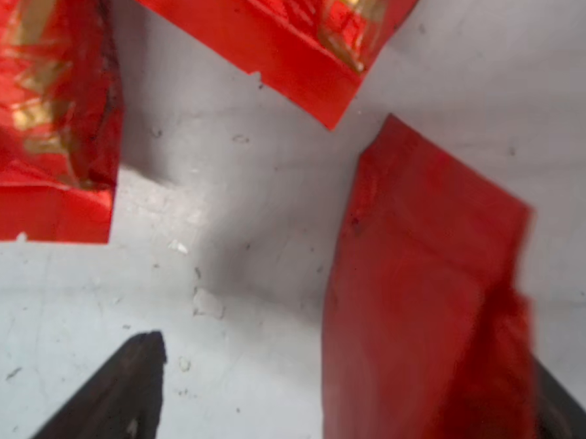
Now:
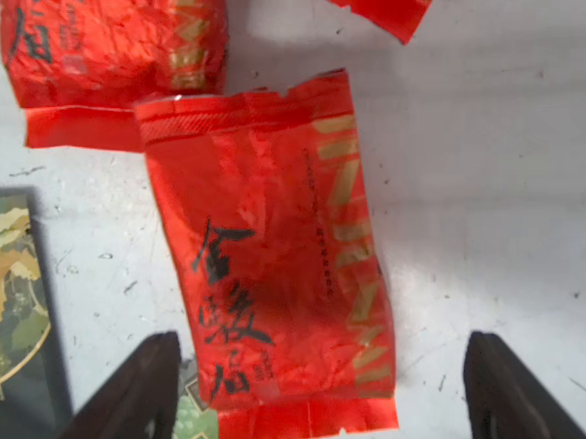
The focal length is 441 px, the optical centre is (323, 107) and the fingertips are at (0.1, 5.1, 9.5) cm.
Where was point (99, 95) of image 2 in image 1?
out of view
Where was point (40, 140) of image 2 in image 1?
out of view
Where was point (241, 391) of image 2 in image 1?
out of view
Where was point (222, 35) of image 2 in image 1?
[101, 78]
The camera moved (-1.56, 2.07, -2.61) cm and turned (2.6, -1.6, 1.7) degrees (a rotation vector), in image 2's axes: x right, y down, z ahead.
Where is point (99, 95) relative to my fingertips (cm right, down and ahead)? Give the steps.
In image 1: out of view, so can't triangulate
Estimated depth ≈ 11.2 cm
Right of the camera = (x - centre x) * depth / focal length = (99 - 323) * 11.2 / 441 = -5.7 cm
Down from the camera = (y - centre y) * depth / focal length = (95 - 107) * 11.2 / 441 = -0.3 cm
Offset = (right, down, depth) - fingertips = (-5.7, -0.3, 11.2) - (0.1, 5.1, 9.5) = (-5.8, -5.4, 1.7) cm
Would the fingertips close on that exact spot? no
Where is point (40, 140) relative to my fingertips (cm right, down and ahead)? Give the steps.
In image 1: out of view, so can't triangulate
Estimated depth ≈ 11.7 cm
Right of the camera = (x - centre x) * depth / focal length = (40 - 323) * 11.7 / 441 = -7.5 cm
Down from the camera = (y - centre y) * depth / focal length = (140 - 107) * 11.7 / 441 = 0.9 cm
Offset = (right, down, depth) - fingertips = (-7.5, 0.9, 11.7) - (0.1, 5.1, 9.5) = (-7.6, -4.2, 2.2) cm
Would the fingertips close on that exact spot? no
